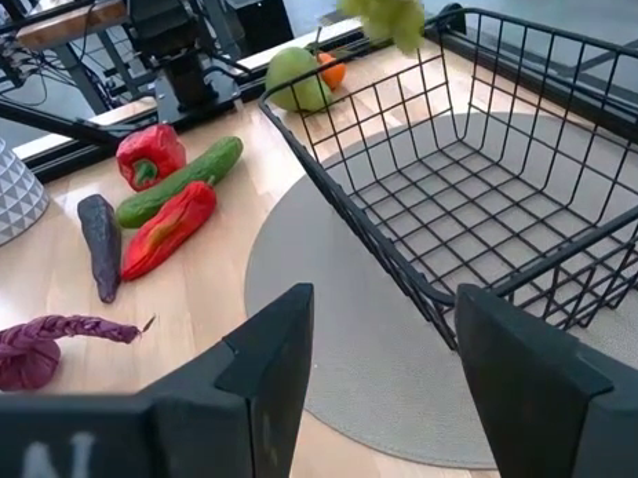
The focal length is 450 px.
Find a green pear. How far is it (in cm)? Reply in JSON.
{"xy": [294, 62], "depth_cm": 55.6}
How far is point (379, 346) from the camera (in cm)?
30.1
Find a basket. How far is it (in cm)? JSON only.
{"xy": [535, 197], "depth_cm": 37.7}
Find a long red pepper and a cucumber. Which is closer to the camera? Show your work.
Long red pepper: pixel (186, 211), depth ≈ 44.5 cm
Cucumber: pixel (214, 163), depth ≈ 50.1 cm
Depths: 44.5 < 50.1
Closer: long red pepper
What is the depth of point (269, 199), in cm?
47.0
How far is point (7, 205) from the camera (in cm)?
52.8
